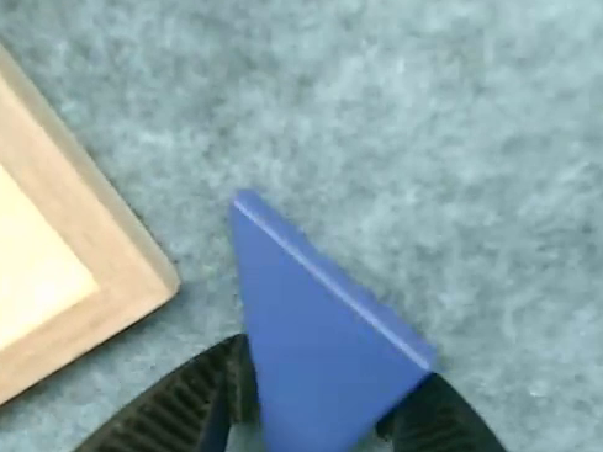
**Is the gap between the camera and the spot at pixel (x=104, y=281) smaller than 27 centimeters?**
yes

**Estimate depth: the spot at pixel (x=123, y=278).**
approximately 11.7 centimeters

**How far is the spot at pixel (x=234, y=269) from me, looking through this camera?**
approximately 12.4 centimeters

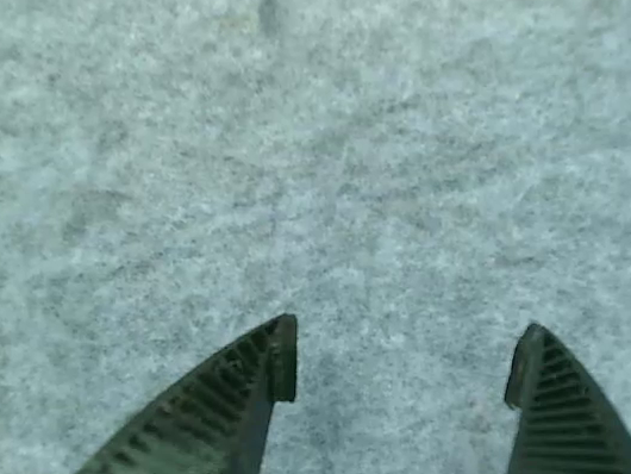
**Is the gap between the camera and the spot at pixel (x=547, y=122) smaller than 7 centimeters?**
no

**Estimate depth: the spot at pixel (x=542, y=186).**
approximately 12.5 centimeters

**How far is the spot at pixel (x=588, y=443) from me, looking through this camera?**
approximately 8.5 centimeters

